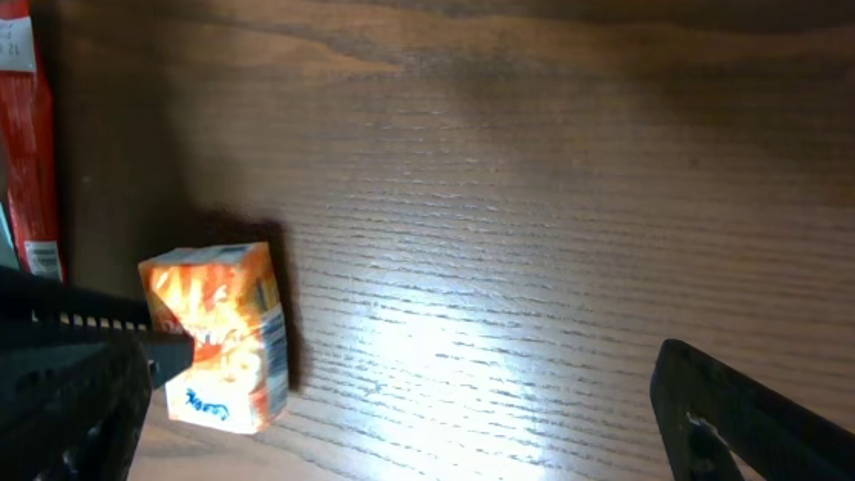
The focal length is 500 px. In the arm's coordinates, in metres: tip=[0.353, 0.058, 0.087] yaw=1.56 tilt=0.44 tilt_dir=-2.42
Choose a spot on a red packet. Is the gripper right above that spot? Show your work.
Red packet: at (13, 77)
Going straight down, the gripper lands at: (474, 269)
Offset right in the image ≈ -0.214 m
Offset up in the image ≈ 0.077 m
Image right, in the arm's axes = (cos(yaw), sin(yaw)) = (cos(1.56), sin(1.56)) = (0.011, 1.000)
Image up, in the arm's axes = (-sin(yaw), cos(yaw)) = (-1.000, 0.011)
Move = offset right * image right + offset up * image up = -0.214 * (0.011, 1.000) + 0.077 * (-1.000, 0.011) = (-0.079, -0.213) m
Target = tip + move = (0.353, 0.058) + (-0.079, -0.213) = (0.274, -0.155) m
Distance to move = sqrt((-0.079)^2 + (-0.213)^2) = 0.227 m
Lined up (within 0.02 m)? 0.227 >= 0.02, so no
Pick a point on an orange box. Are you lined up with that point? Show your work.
Orange box: at (210, 284)
Going straight down, the gripper lands at: (474, 269)
Offset right in the image ≈ -0.099 m
Offset up in the image ≈ -0.008 m
Image right, in the arm's axes = (cos(yaw), sin(yaw)) = (cos(1.56), sin(1.56)) = (0.011, 1.000)
Image up, in the arm's axes = (-sin(yaw), cos(yaw)) = (-1.000, 0.011)
Move = offset right * image right + offset up * image up = -0.099 * (0.011, 1.000) + (-0.008) * (-1.000, 0.011) = (0.007, -0.099) m
Target = tip + move = (0.353, 0.058) + (0.007, -0.099) = (0.360, -0.041) m
Distance to move = sqrt(0.007^2 + (-0.099)^2) = 0.099 m
Lined up (within 0.02 m)? 0.099 >= 0.02, so no
